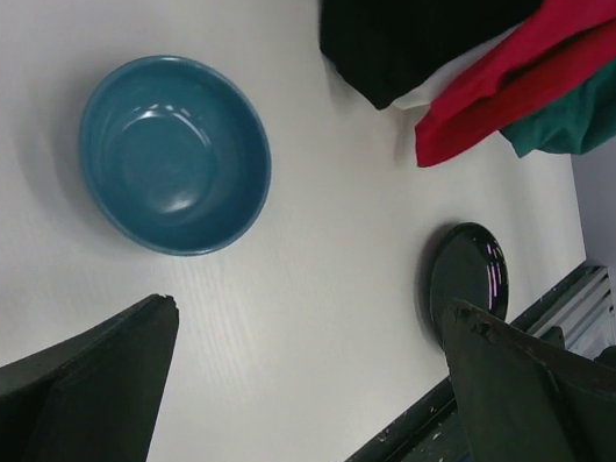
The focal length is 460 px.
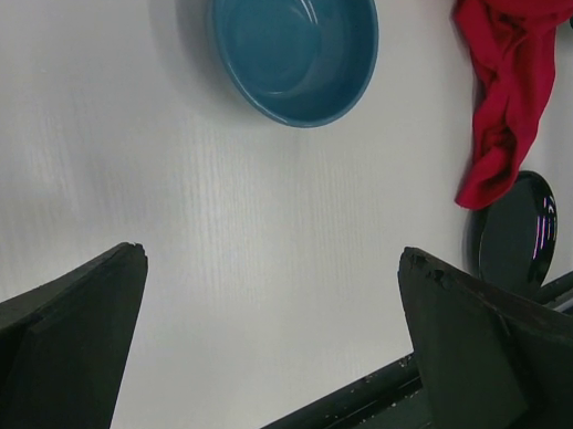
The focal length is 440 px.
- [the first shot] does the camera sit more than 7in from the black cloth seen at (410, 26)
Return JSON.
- {"value": true}
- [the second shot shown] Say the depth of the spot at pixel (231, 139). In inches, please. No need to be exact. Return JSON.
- {"value_in": 11}
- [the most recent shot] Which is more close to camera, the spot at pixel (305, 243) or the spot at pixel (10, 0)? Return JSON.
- {"value": "spot at pixel (10, 0)"}
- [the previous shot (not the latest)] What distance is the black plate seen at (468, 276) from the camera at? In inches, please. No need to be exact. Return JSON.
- {"value_in": 20}
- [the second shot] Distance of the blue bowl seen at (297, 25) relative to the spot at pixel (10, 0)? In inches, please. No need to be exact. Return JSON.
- {"value_in": 7}
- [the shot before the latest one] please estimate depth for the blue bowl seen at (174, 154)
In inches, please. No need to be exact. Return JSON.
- {"value_in": 12}
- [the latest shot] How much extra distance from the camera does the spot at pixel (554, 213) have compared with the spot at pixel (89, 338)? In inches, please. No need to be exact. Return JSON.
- {"value_in": 15}
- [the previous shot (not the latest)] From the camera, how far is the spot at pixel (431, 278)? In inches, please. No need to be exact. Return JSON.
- {"value_in": 18}
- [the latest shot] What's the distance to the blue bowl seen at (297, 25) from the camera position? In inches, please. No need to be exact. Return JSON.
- {"value_in": 11}
